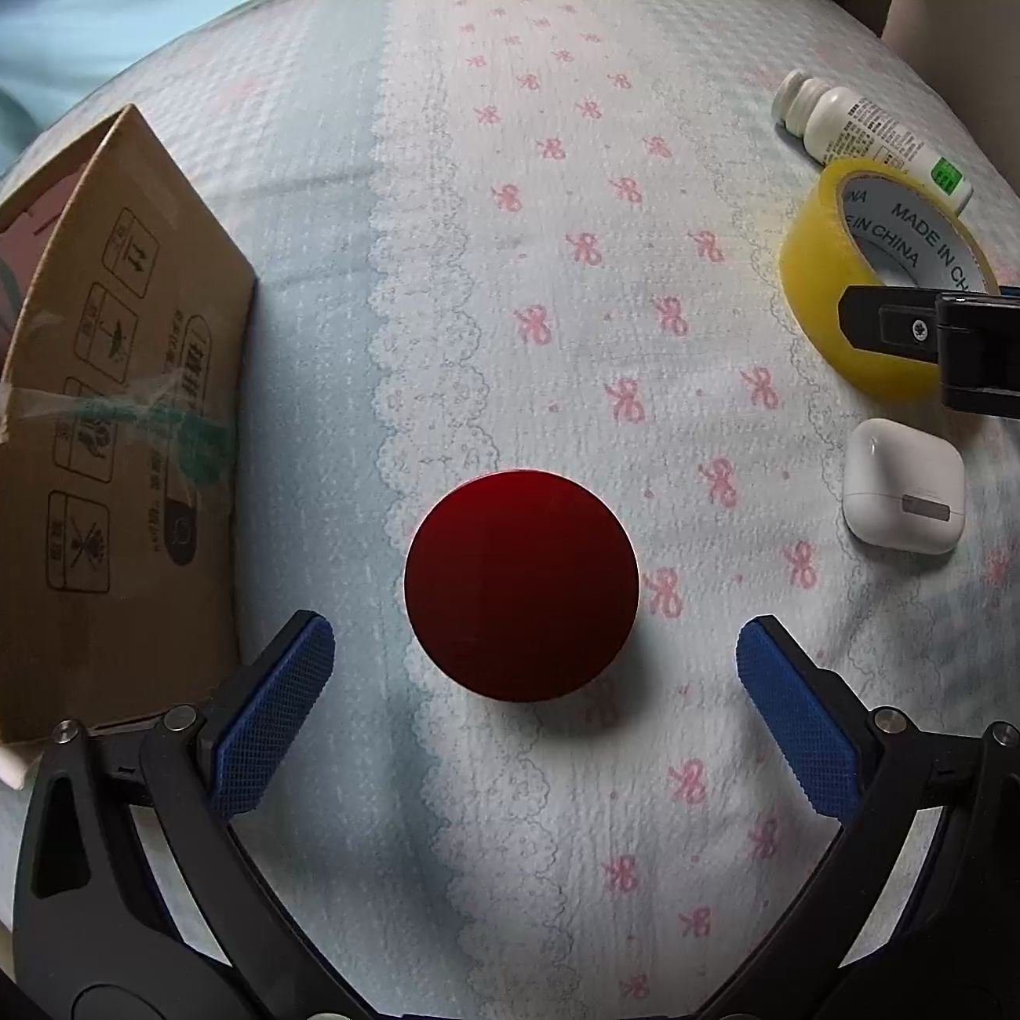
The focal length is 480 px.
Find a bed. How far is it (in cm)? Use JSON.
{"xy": [459, 194], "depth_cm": 16.8}
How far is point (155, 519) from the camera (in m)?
0.101
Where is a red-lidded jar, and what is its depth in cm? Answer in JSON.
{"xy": [520, 585], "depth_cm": 10.3}
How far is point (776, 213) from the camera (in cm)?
16.8
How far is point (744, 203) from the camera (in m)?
0.168
